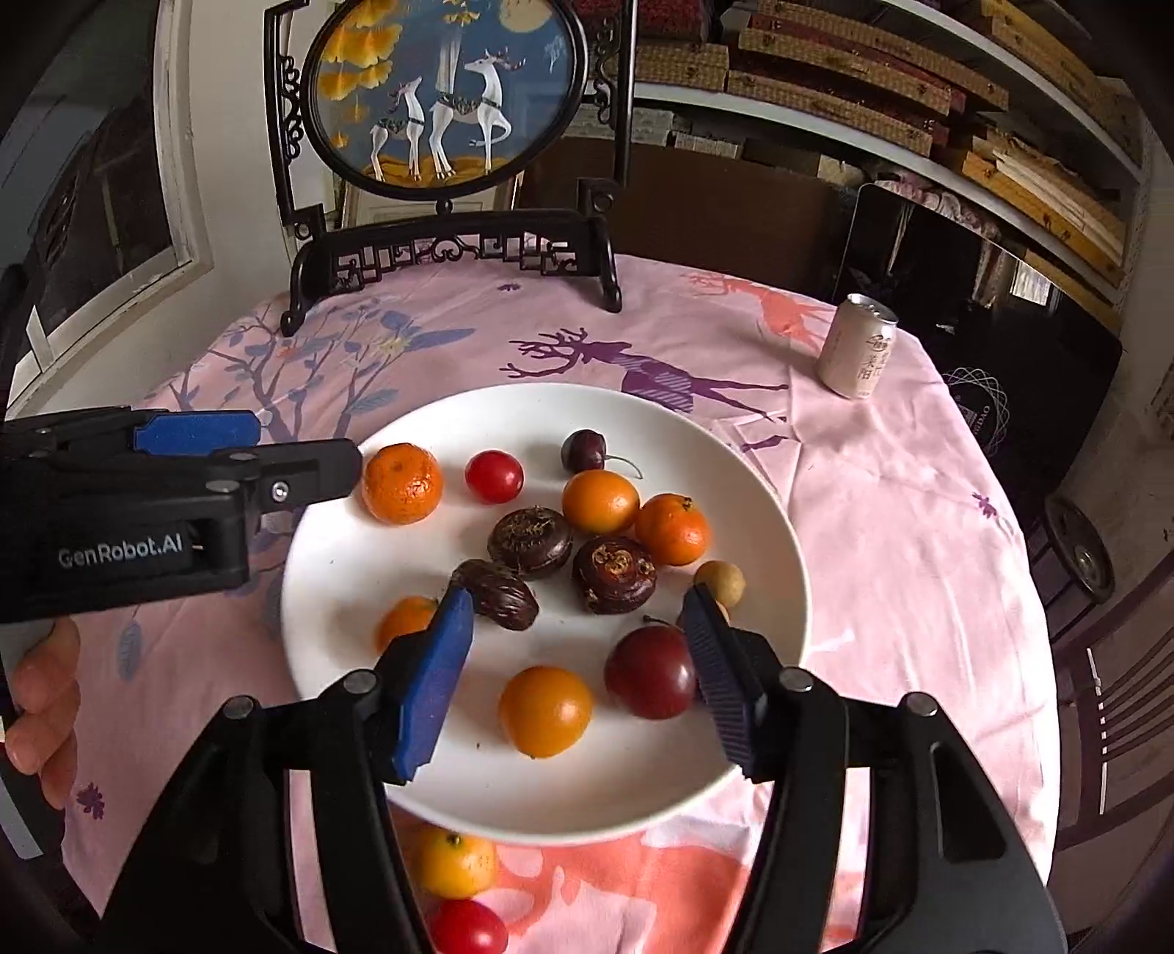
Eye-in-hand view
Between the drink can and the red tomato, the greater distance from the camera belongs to the drink can.
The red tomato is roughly 33 mm across.
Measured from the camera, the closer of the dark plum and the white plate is the dark plum.
